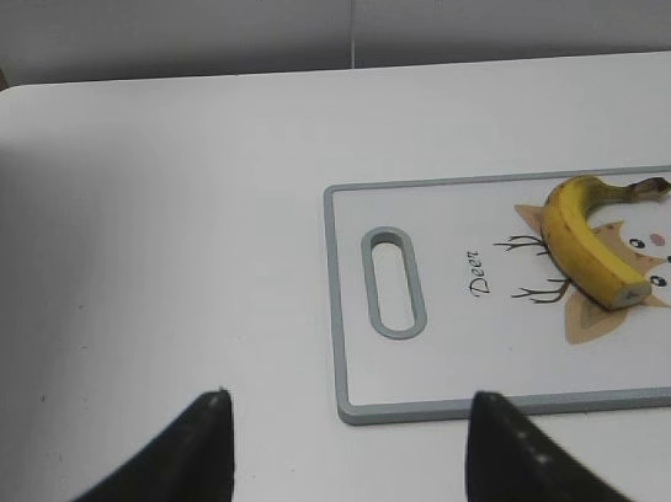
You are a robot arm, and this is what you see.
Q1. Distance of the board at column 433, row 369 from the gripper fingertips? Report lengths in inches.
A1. approx. 11.5 inches

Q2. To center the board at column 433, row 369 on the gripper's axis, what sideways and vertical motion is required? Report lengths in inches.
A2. right: 2.4 inches; down: 5.0 inches

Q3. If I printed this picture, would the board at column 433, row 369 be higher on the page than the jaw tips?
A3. yes

